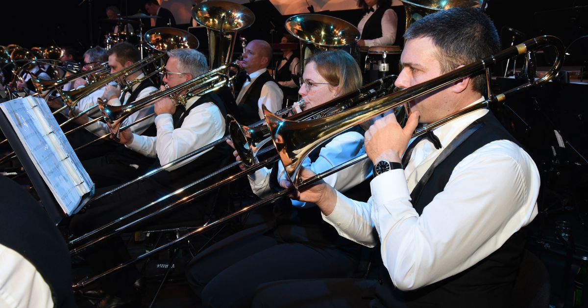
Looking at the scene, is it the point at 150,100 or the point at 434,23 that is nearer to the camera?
the point at 434,23

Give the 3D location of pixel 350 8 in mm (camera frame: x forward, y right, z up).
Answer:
(7219, 1001, 2600)

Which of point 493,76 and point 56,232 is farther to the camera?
point 493,76

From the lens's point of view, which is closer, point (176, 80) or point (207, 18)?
point (176, 80)

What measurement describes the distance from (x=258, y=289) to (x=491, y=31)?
1414 mm

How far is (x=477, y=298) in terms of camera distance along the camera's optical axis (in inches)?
52.3

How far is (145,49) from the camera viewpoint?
6.88 meters

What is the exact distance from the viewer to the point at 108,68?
445 cm

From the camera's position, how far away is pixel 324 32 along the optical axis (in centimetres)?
396

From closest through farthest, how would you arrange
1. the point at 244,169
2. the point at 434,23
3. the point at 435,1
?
1. the point at 434,23
2. the point at 244,169
3. the point at 435,1

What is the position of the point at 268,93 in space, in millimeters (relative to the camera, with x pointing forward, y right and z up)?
(4668, -297, 698)

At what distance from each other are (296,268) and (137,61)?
3251 millimetres

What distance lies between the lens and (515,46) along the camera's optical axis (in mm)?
1438

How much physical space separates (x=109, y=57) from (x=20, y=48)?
2847mm

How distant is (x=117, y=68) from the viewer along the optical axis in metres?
4.40

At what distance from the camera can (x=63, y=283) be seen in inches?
36.7

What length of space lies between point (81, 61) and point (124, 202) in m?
7.33

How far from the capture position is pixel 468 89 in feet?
4.95

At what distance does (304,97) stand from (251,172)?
2.16 ft

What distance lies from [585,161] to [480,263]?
7.13ft

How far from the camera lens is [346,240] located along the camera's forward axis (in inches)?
80.7

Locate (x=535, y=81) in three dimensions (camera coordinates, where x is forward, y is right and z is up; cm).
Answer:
(176, 105, 32)

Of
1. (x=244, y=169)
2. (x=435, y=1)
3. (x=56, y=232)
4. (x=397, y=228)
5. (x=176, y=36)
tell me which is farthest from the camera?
(x=176, y=36)
